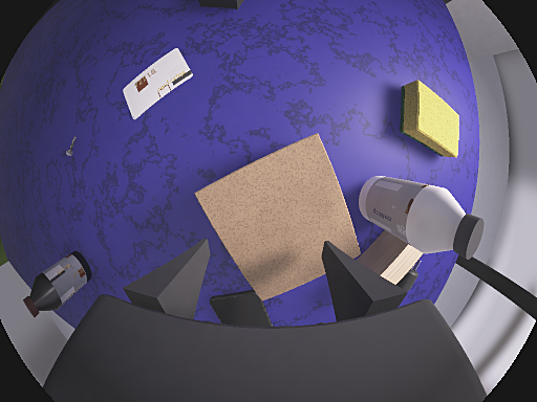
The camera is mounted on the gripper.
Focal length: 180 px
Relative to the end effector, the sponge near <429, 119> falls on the right.
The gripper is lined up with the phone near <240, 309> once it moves 35 mm to the left and 138 mm down.
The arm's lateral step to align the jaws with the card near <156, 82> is 125 mm to the left.
